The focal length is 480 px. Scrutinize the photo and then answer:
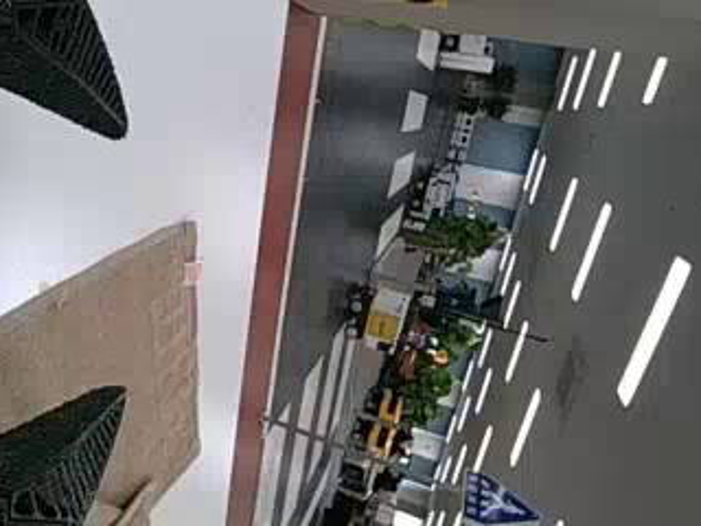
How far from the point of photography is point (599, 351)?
5007mm

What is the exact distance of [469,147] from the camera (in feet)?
46.590

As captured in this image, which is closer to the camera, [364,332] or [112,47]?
[112,47]

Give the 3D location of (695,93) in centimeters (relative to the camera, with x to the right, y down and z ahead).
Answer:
(302.4, -149.6, 434.6)

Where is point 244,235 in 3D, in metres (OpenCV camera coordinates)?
(-0.134, -0.035, 0.590)

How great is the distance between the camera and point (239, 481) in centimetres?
351.6

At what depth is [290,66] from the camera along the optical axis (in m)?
2.526

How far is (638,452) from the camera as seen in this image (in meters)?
3.631

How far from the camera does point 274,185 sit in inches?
107.38

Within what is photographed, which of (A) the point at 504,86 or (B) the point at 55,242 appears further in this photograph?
(A) the point at 504,86

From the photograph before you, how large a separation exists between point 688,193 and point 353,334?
3.750 m

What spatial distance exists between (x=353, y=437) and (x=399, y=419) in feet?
6.211

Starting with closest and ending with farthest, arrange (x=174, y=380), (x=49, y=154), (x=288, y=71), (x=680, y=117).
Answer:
(x=49, y=154), (x=174, y=380), (x=288, y=71), (x=680, y=117)

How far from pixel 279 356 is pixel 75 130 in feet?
11.363

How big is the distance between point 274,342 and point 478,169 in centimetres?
1207.0

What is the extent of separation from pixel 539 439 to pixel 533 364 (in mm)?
1567

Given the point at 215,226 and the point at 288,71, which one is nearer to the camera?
the point at 215,226

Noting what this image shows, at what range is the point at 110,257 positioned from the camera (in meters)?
0.362

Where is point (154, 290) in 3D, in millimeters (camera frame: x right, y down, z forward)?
(-180, 25, 423)

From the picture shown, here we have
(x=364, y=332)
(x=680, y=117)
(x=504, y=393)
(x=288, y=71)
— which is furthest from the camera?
(x=504, y=393)

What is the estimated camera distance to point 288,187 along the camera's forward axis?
2.950 meters

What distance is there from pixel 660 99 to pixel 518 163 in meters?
8.980

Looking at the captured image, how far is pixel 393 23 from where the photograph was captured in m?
2.522
